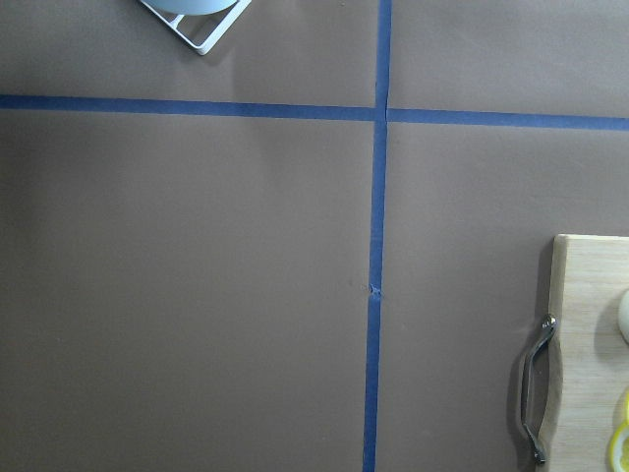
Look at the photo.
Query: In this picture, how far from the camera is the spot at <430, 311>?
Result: Depth: 35.2 cm.
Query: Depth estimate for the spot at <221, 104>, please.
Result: I'd say 33.5 cm.
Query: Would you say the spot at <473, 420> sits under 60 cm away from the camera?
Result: Yes.
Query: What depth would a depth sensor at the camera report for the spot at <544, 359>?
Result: 35.5 cm, roughly.
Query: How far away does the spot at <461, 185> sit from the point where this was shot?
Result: 34.7 cm or so.
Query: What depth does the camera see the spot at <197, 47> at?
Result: About 32.3 cm from the camera.
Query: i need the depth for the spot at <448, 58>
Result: Depth: 34.1 cm.
